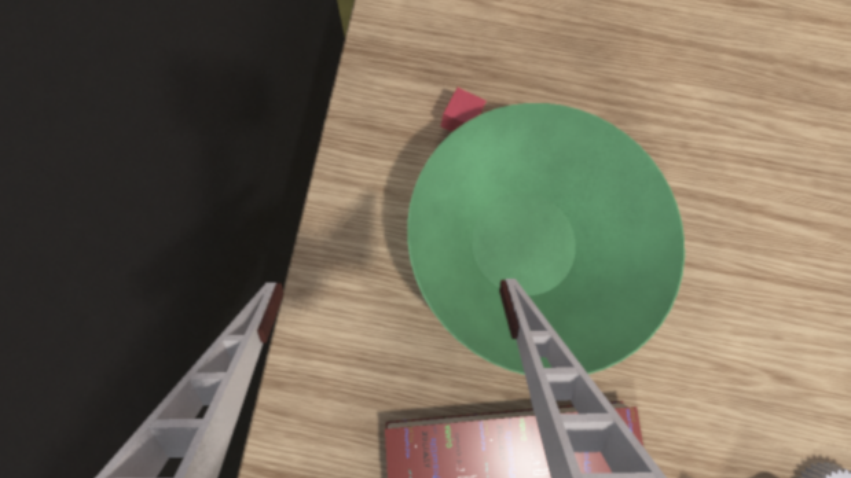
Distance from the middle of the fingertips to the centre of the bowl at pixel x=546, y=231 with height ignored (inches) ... 4.8
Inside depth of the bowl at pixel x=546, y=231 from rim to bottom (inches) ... 2.3
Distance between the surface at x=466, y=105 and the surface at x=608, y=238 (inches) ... 6.6
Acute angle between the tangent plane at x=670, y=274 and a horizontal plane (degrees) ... 52
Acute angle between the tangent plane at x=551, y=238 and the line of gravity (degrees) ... 90
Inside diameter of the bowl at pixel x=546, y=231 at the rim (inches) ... 8.1
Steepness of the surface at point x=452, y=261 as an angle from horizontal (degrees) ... 43
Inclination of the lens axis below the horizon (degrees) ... 80
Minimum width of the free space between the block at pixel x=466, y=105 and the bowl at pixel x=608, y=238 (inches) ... 1.0
